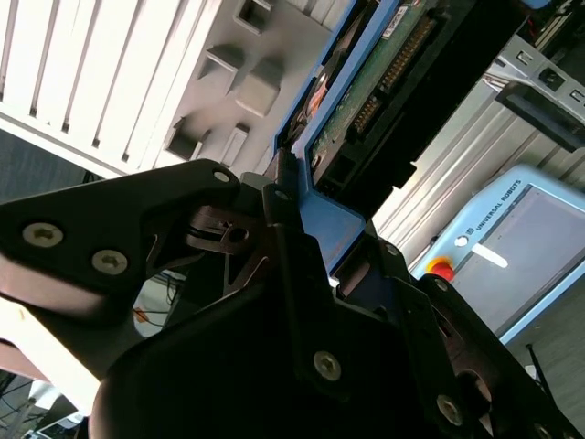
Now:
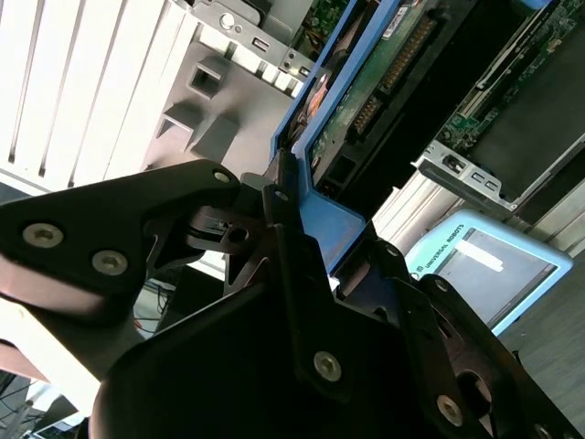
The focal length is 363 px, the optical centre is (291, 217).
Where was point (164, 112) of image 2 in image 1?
[206, 50]
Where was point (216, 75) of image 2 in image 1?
[266, 5]
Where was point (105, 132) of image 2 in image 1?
[136, 80]
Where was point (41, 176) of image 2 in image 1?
[65, 131]
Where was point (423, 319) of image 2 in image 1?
on the gripper
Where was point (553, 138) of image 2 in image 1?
out of view
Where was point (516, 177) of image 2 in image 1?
out of view
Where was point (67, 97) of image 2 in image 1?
[96, 40]
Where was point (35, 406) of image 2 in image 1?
[38, 404]
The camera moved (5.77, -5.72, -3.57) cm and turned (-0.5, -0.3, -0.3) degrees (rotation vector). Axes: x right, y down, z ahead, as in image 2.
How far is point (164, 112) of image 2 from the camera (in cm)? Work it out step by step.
In image 1: (206, 50)
Lens distortion: small
Corrected for the turn = (206, 50) rotated by (0.5, 0.3, 0.3) degrees = (209, 46)
Disparity in y = 46 - 112 = -66 px
Pixels from centre = 46 - 217 = -171 px
Depth = (focal length × move down - pixels from centre × move ahead) / disparity = (363 × (-5.72) - (-171) × (-3.57)) / (-66) = (-2076.36 - 610.47) / (-66) = -2686.83 / (-66) = 40.7 cm
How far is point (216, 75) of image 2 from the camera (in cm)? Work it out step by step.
In image 1: (266, 5)
Lens distortion: small
Corrected for the turn = (266, 5) rotated by (0.5, 0.3, 0.3) degrees = (269, 1)
Disparity in y = 1 - 75 = -74 px
Pixels from centre = 1 - 217 = -216 px
Depth = (focal length × move down - pixels from centre × move ahead) / disparity = (363 × (-5.72) - (-216) × (-3.57)) / (-74) = (-2076.36 - 771.12) / (-74) = -2847.48 / (-74) = 38.5 cm
